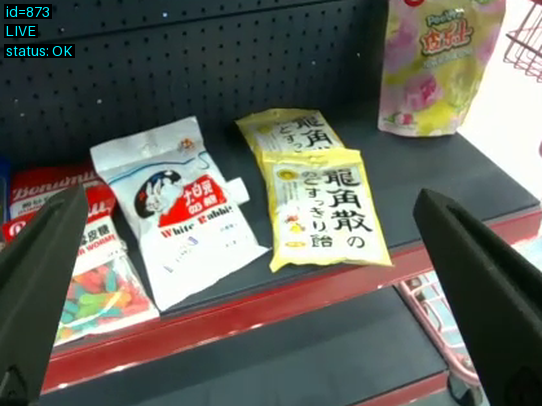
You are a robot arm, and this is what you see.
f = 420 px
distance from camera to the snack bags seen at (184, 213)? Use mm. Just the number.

468

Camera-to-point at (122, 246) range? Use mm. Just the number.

428

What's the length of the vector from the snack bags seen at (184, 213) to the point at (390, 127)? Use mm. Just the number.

359

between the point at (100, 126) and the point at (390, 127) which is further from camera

point at (390, 127)

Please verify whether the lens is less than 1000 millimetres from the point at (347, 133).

Yes.

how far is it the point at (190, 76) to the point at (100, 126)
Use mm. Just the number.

141

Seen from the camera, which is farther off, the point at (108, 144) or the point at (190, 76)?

point at (190, 76)

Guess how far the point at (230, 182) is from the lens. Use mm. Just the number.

520

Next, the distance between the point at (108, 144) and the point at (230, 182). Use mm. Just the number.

154

